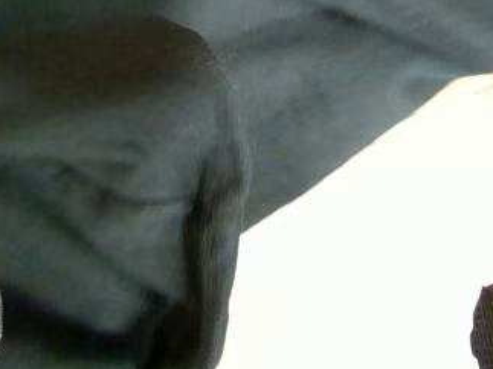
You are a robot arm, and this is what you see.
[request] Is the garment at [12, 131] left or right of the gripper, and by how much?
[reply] left by 7.6 centimetres
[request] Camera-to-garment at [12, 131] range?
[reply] 16.6 centimetres
